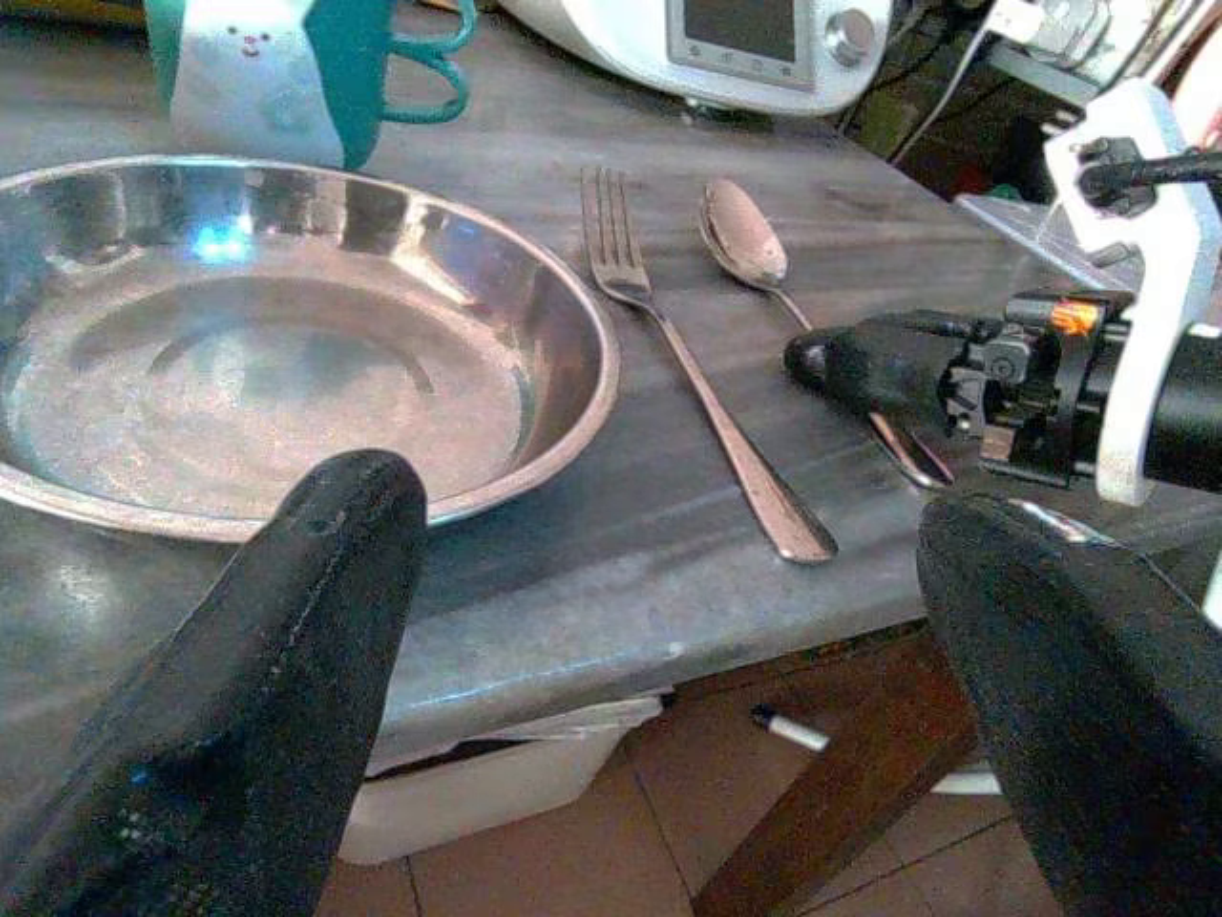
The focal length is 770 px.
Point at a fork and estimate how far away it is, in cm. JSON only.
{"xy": [799, 535], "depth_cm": 21.9}
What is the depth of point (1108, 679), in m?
0.065
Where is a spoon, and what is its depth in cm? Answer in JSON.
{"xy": [736, 230], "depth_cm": 34.9}
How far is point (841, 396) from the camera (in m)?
0.272
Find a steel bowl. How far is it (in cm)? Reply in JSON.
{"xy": [222, 323], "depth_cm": 21.4}
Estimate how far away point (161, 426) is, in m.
0.183
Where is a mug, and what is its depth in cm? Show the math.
Position in the image: (260, 77)
Edges: (159, 84), (466, 84)
Span in pixels = 466 - 159 = 307 px
True span ~ 10.6 cm
Distance from the camera = focal length * true span / span in pixels = 770 * 10.6 / 307 = 26.6 cm
